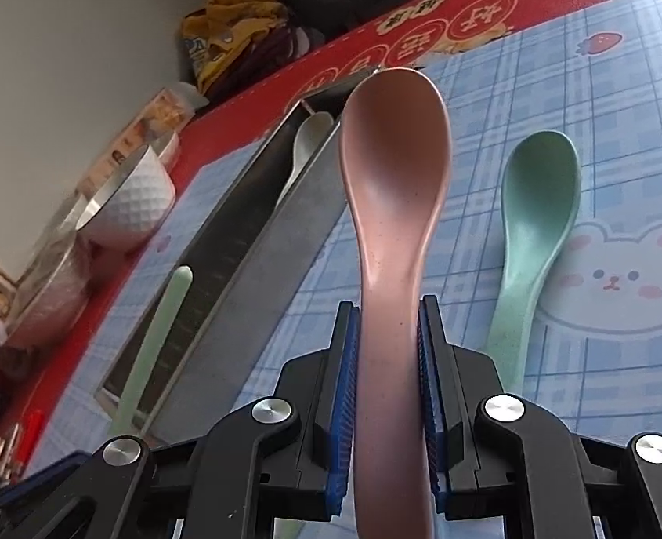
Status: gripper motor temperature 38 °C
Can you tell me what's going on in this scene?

A black gripper is holding a pink spoon upright above a table with a blue plaid cover. A green spoon lies to the right, and a long grey tray on the left has more spoons in it. White bowls and a red surface with gold designs are in the background.

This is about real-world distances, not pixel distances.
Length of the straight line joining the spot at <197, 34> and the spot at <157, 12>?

About 12.4 cm.

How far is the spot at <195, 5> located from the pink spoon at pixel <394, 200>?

About 120.3 cm.

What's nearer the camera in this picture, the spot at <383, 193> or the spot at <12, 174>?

The spot at <383, 193>.

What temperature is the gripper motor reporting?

The gripper motor is reporting 38 °C.

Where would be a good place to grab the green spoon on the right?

By its handle.

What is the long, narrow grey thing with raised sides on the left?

It is an open tray, with utensils in it.

